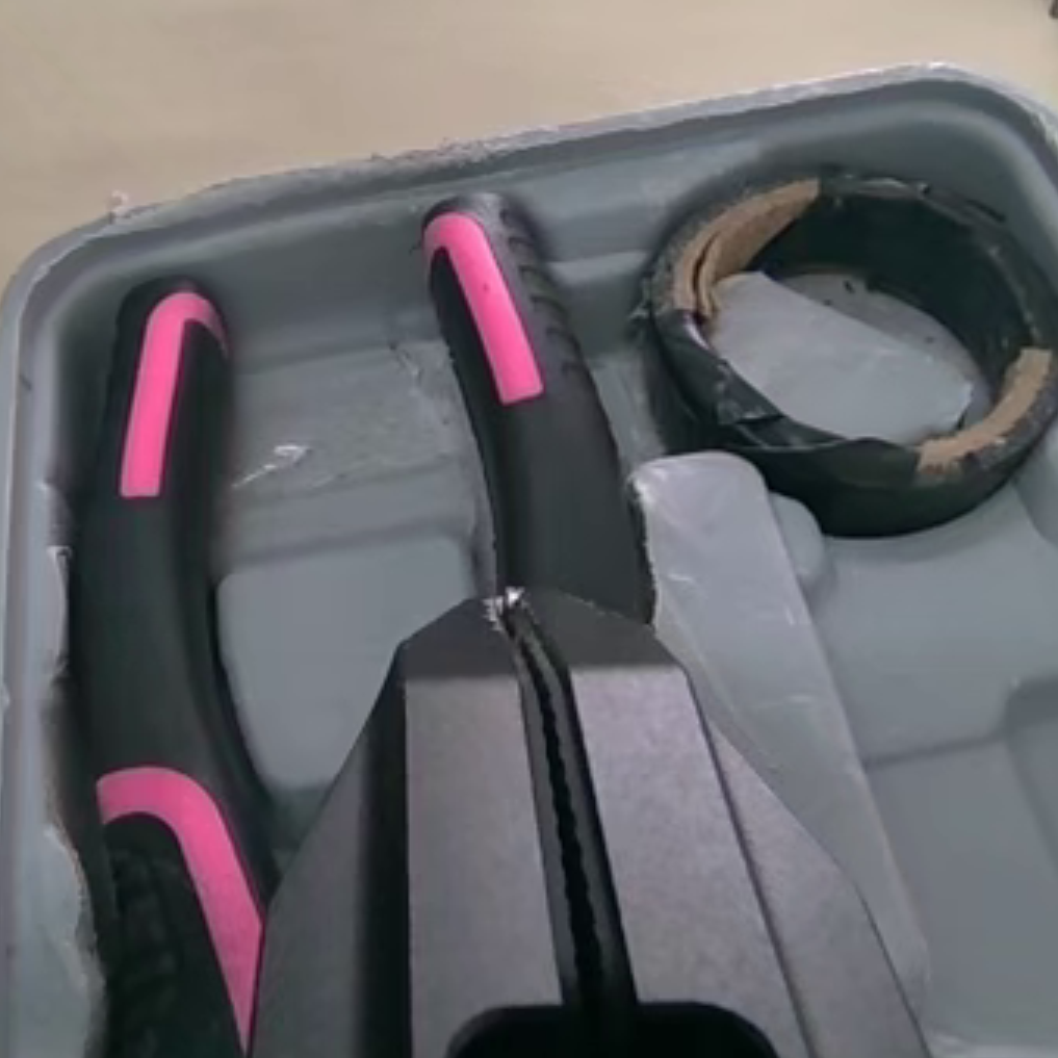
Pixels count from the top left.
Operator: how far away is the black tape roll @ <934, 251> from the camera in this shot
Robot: Approx. 0.137 m.
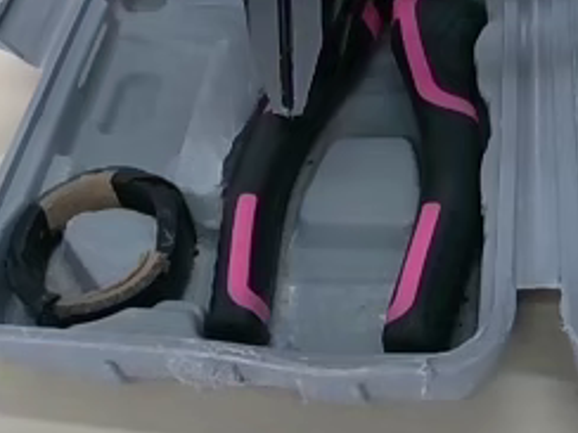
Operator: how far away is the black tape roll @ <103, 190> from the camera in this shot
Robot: Approx. 0.226 m.
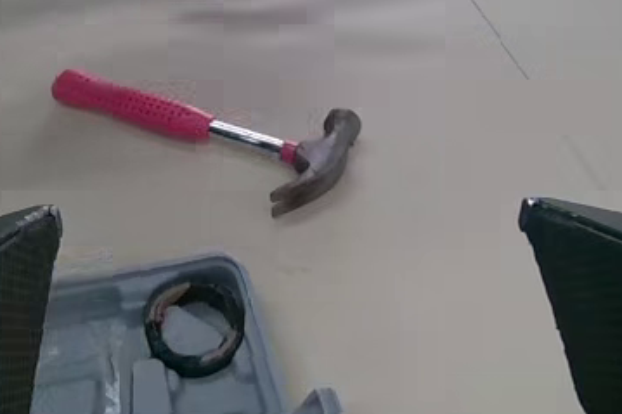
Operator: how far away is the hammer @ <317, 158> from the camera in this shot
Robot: Approx. 0.356 m.
